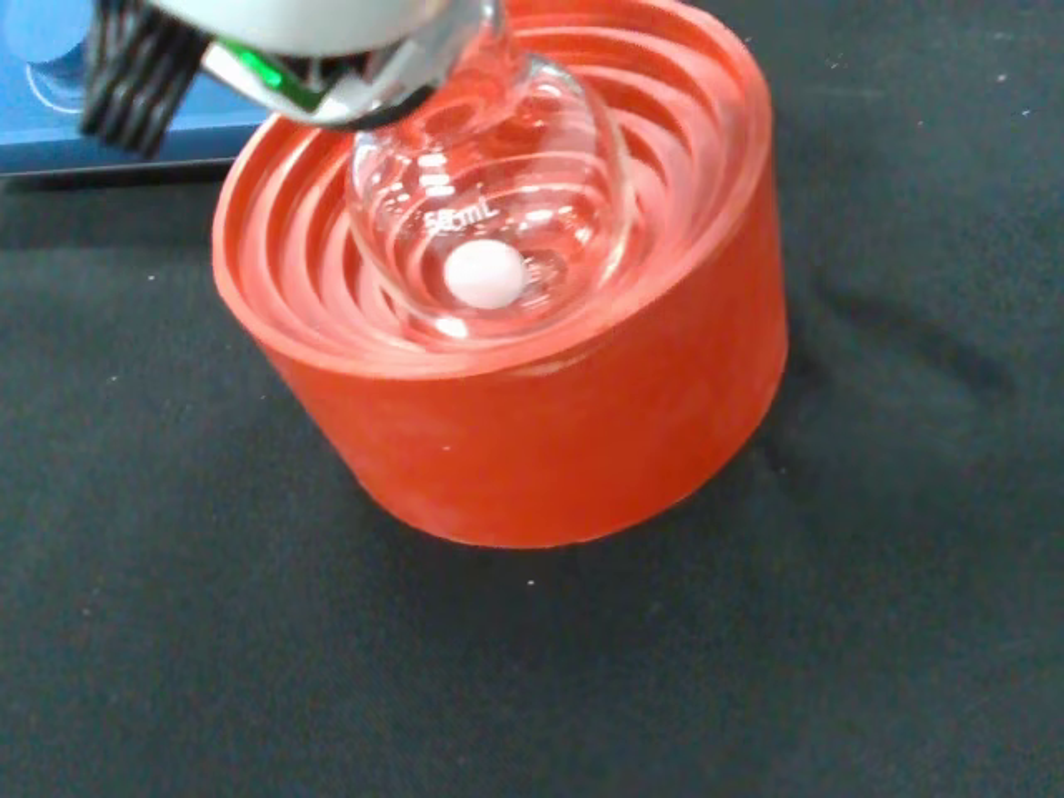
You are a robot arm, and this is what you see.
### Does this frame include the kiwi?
No.

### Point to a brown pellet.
No brown pellet in view.

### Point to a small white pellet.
column 486, row 276

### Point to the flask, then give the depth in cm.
column 499, row 200, 16.0 centimeters

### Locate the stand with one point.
column 566, row 416

